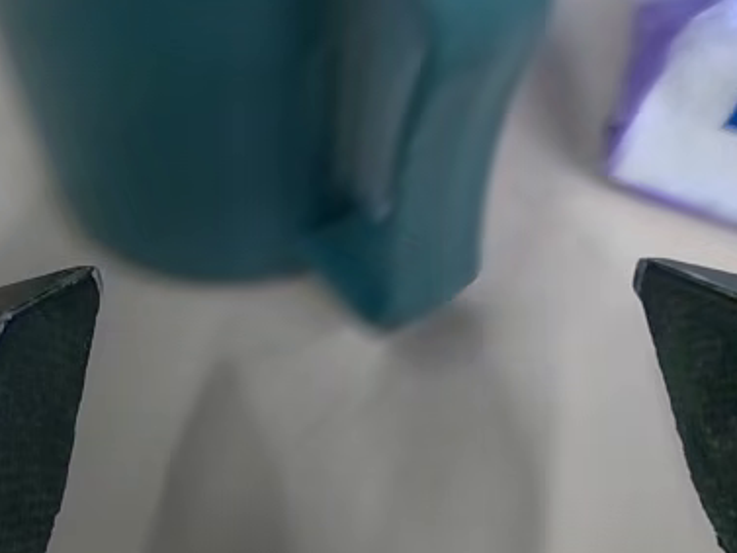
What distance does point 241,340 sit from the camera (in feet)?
0.423

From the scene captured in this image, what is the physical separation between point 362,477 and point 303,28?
6.6 cm

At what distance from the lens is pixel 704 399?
0.298 feet

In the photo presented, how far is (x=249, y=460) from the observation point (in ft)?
0.387

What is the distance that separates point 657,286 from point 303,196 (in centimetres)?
5.4

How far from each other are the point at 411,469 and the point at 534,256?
0.046 metres

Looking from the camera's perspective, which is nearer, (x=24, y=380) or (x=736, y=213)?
(x=24, y=380)

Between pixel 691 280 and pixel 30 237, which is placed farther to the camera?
pixel 30 237

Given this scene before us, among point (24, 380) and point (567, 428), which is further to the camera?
point (567, 428)

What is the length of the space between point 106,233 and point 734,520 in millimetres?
102

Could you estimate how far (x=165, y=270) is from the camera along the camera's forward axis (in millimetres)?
136

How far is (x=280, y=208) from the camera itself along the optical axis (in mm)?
125

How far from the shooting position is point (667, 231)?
151 mm

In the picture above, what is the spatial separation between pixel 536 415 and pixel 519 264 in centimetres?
2.9

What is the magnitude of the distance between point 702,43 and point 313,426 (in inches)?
3.50

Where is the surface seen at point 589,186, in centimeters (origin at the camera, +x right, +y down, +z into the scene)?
(4.3, -1.8, 15.4)

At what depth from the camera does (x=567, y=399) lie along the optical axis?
0.416 ft

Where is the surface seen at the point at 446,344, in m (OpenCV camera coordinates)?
(0.013, 0.011, 0.131)

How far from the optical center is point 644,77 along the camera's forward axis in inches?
5.57

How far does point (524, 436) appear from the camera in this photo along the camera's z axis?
12.3 cm

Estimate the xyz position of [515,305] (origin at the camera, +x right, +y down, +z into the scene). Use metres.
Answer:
(0.025, 0.005, 0.136)
